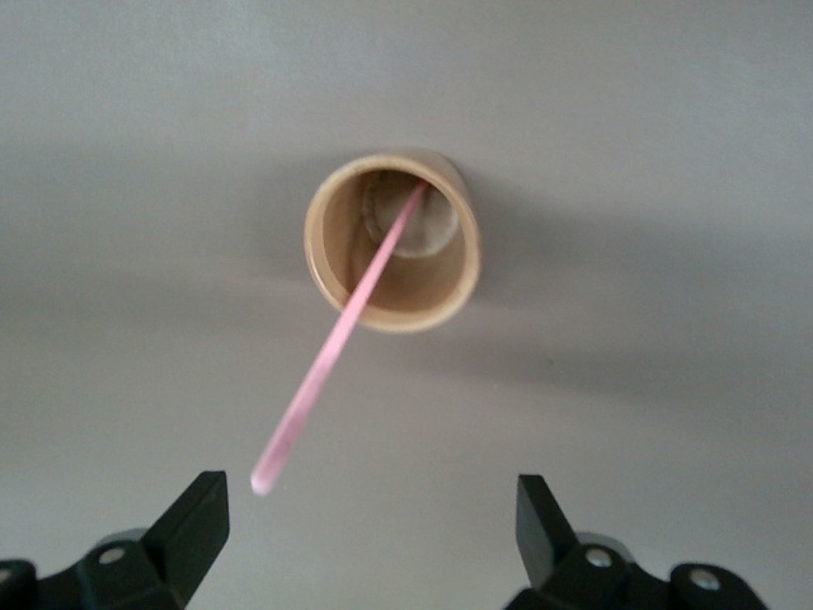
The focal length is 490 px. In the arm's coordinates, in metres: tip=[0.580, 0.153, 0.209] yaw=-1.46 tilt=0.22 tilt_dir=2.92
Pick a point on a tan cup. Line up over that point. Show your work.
Tan cup: pixel (422, 289)
Going straight down, the gripper lands at: (413, 294)
Offset right in the image ~ 0.010 m
Offset up in the image ~ 0.027 m
Image right, in the arm's axes = (cos(yaw), sin(yaw)) = (cos(-1.46), sin(-1.46)) = (0.111, -0.994)
Image up, in the arm's axes = (-sin(yaw), cos(yaw)) = (0.994, 0.111)
Move = offset right * image right + offset up * image up = 0.010 * (0.111, -0.994) + 0.027 * (0.994, 0.111) = (0.028, -0.007) m
Goal = tip + move = (0.580, 0.153) + (0.028, -0.007) = (0.608, 0.146) m
Length of the move = sqrt(0.028**2 + (-0.007)**2) = 0.029 m
Lined up already (within 0.02 m)? 0.029 >= 0.02, so no
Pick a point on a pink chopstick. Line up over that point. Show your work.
Pink chopstick: pixel (272, 460)
Going straight down, the gripper lands at: (413, 294)
Offset right in the image ~ -0.040 m
Offset up in the image ~ -0.002 m
Image right, in the arm's axes = (cos(yaw), sin(yaw)) = (cos(-1.46), sin(-1.46)) = (0.111, -0.994)
Image up, in the arm's axes = (-sin(yaw), cos(yaw)) = (0.994, 0.111)
Move = offset right * image right + offset up * image up = -0.040 * (0.111, -0.994) + (-0.002) * (0.994, 0.111) = (-0.006, 0.040) m
Goal = tip + move = (0.580, 0.153) + (-0.006, 0.040) = (0.574, 0.193) m
Length of the move = sqrt((-0.006)**2 + 0.040**2) = 0.040 m
Lined up already (within 0.02 m)? 0.040 >= 0.02, so no
